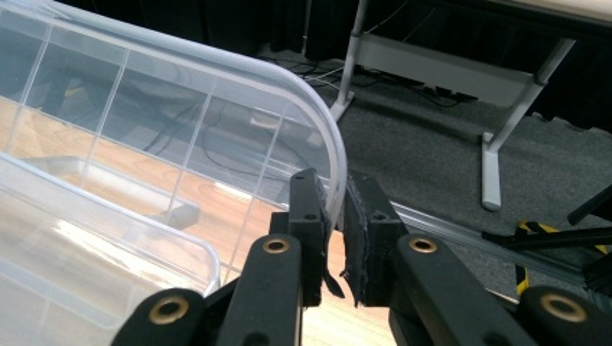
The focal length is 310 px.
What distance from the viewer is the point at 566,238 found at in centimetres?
98.7

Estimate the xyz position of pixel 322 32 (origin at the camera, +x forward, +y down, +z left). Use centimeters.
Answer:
(181.0, -81.5, -10.0)

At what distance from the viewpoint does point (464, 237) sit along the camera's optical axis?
1.15 metres

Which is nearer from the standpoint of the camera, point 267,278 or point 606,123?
point 267,278

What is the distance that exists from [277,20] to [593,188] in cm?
182.0

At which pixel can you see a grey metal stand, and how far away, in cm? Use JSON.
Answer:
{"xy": [498, 92], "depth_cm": 133.5}

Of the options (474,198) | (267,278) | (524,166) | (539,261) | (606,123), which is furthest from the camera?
(606,123)

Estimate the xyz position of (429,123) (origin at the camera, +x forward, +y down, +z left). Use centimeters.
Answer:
(162.2, -25.9, -64.2)

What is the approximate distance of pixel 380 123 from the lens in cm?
158.3

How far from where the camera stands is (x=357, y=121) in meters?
1.57

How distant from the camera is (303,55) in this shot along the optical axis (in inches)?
76.94

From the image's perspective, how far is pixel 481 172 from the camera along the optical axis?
1.41m

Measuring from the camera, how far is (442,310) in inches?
2.04

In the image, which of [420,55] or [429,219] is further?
[420,55]

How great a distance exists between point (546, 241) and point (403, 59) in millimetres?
894

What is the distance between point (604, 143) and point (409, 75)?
1.16m

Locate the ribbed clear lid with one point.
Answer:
(217,108)

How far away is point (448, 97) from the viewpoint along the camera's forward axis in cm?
179.8

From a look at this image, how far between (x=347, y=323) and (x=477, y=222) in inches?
44.60
